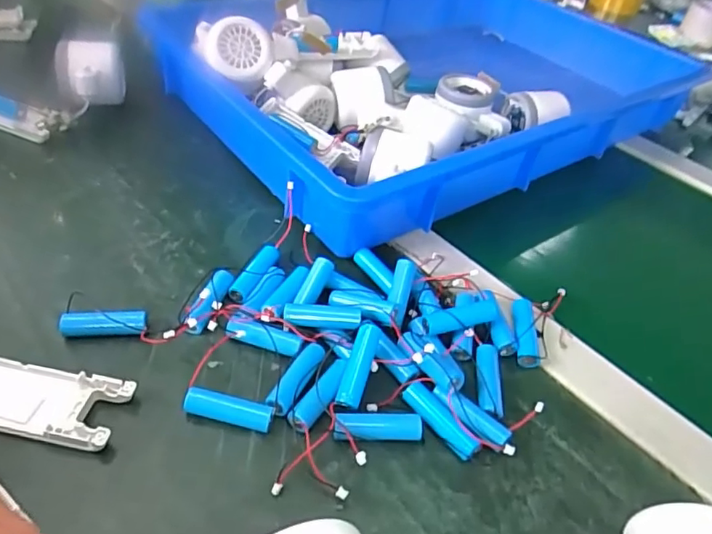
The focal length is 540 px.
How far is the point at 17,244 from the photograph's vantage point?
0.384 meters

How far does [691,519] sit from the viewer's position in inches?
9.99

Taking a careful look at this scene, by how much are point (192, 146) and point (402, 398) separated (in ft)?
1.029

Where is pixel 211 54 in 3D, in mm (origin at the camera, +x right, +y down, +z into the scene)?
(-125, -183, 459)

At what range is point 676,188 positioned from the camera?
59.2cm

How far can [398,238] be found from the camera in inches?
17.14

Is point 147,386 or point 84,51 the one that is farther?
point 84,51

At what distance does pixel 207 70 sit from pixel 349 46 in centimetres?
15.2

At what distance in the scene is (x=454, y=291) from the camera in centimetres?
40.4

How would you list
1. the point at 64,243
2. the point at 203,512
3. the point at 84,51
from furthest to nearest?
the point at 84,51 → the point at 64,243 → the point at 203,512

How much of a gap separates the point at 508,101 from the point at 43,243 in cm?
43.6

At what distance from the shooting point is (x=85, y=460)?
0.940 ft

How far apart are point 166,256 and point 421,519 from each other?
9.71 inches

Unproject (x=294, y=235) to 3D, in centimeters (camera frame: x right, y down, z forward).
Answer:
(-4.8, -2.5, 42.3)

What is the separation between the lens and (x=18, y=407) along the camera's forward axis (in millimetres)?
297

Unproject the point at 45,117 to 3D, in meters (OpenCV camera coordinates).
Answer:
(-0.281, -0.135, 0.481)

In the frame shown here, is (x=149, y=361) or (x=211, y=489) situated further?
(x=149, y=361)

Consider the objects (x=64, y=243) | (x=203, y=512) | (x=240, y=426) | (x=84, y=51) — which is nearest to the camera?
(x=203, y=512)

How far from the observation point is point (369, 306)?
1.178ft

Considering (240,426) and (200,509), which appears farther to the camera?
(240,426)

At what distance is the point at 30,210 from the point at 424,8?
1.894 feet

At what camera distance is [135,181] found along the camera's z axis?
45.2 centimetres

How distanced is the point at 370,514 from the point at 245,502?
0.209 feet
